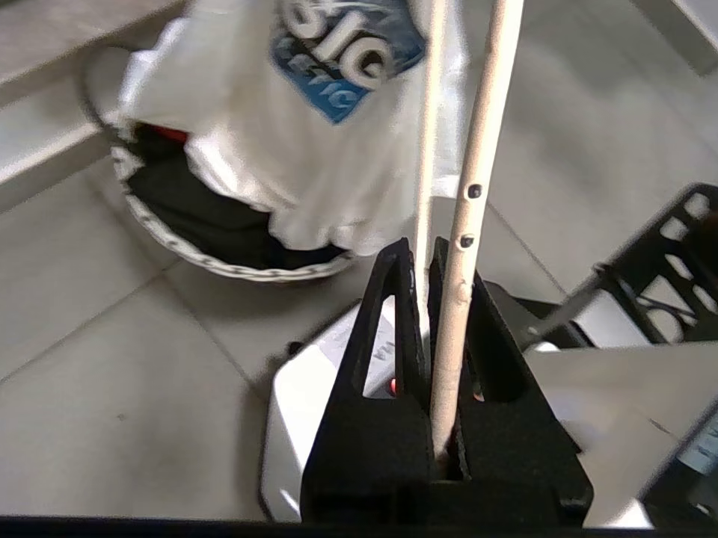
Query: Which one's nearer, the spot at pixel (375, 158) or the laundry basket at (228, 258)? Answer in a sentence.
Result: The spot at pixel (375, 158) sits closer.
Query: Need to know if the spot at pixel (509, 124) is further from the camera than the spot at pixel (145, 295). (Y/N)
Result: Y
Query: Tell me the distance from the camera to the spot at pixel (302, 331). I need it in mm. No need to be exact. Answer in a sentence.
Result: It's 905 millimetres away.
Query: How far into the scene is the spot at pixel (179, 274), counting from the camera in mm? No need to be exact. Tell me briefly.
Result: 882 millimetres.
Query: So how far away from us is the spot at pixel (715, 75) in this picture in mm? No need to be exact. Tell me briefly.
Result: Looks like 1253 millimetres.
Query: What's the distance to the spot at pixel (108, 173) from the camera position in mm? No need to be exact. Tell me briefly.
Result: 898 millimetres from the camera.
